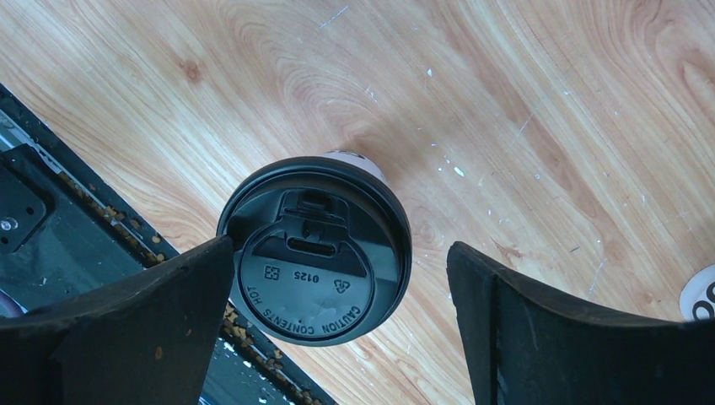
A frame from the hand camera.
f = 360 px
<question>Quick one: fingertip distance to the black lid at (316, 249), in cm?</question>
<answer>1.0 centimetres</answer>
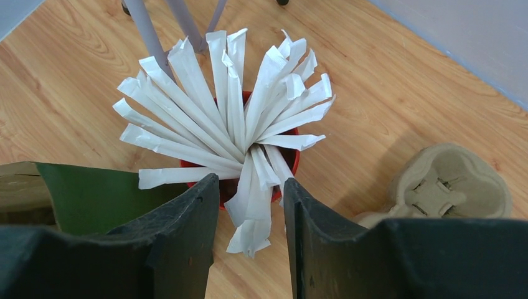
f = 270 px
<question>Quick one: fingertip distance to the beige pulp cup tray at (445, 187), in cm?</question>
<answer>29.1 centimetres</answer>
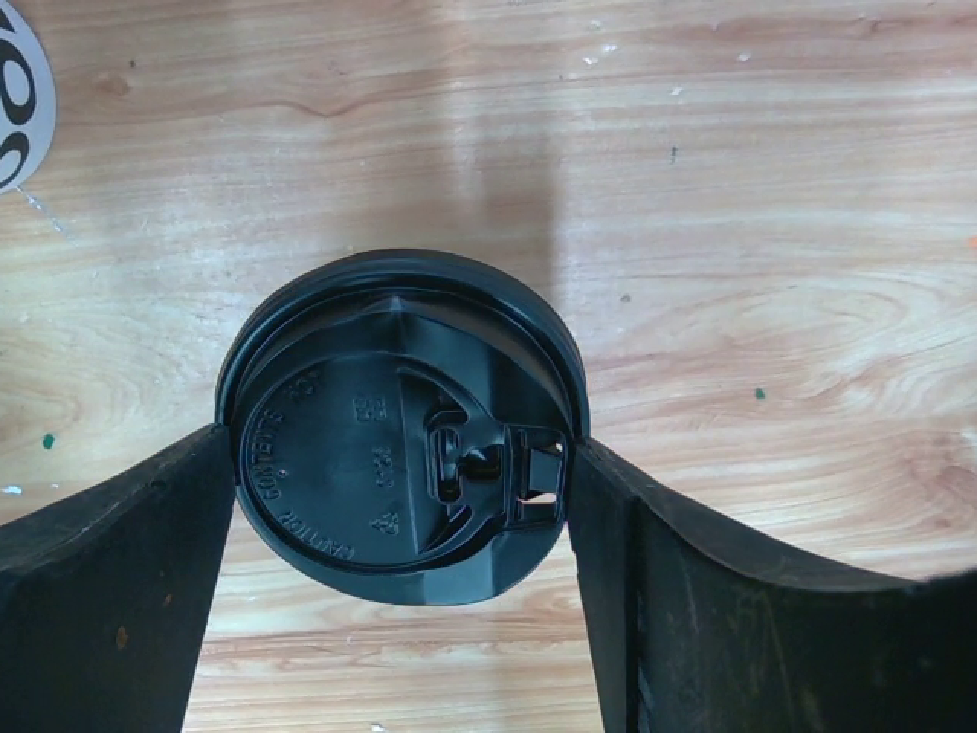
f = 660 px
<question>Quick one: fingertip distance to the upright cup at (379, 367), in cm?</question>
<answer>2.4 centimetres</answer>
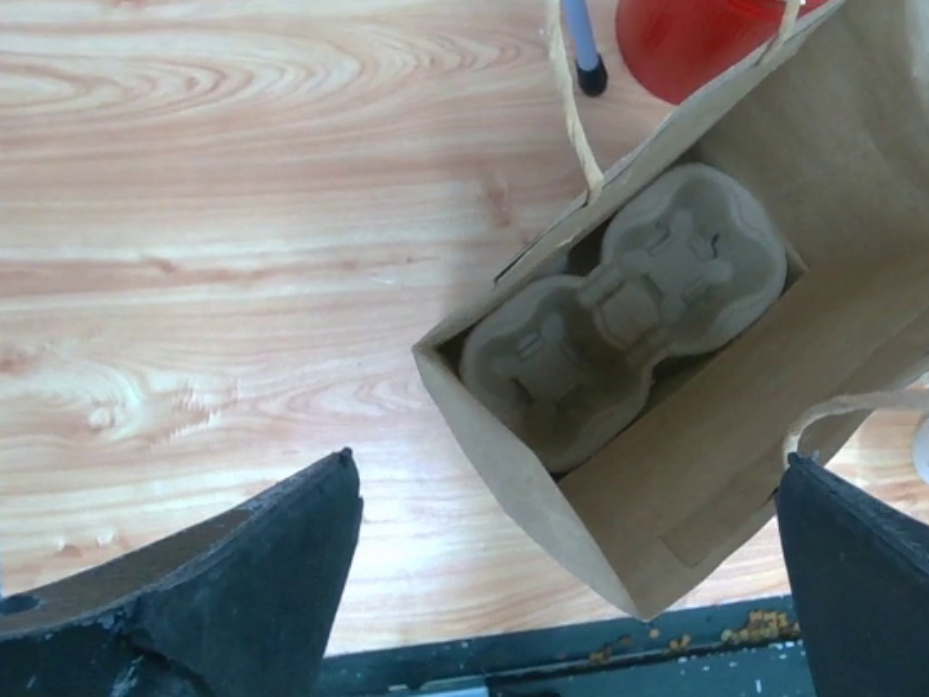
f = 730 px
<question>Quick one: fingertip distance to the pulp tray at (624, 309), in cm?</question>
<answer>31.5 centimetres</answer>
